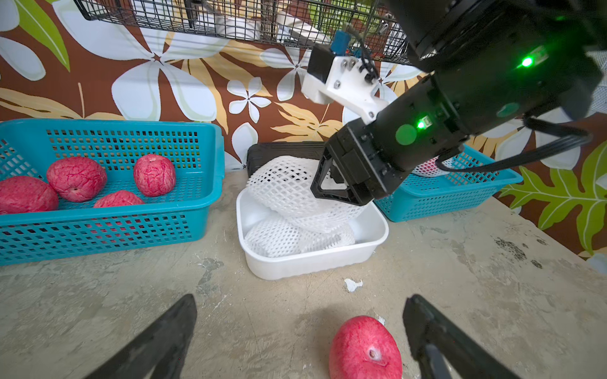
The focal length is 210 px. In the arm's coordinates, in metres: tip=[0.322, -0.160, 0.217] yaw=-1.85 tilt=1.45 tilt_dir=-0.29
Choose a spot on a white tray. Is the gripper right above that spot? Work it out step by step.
White tray: at (311, 262)
Going straight down, the gripper lands: below the picture
Offset right in the picture: about 0.037 m
Offset up in the picture: about 0.149 m
Picture right, in the arm's axes = (cos(yaw), sin(yaw)) = (cos(-1.85), sin(-1.85)) = (-0.276, -0.961)
Picture up, in the arm's axes = (-sin(yaw), cos(yaw)) = (0.961, -0.276)
Move = offset right * picture right + offset up * picture up = 0.037 * (-0.276, -0.961) + 0.149 * (0.961, -0.276) = (0.133, -0.077) m
Goal = tip + move = (0.322, -0.160) + (0.133, -0.077) = (0.455, -0.237) m
Length of the move = sqrt(0.133^2 + (-0.077)^2) = 0.154 m
Lined up (within 0.02 m)? 0.154 >= 0.02, so no
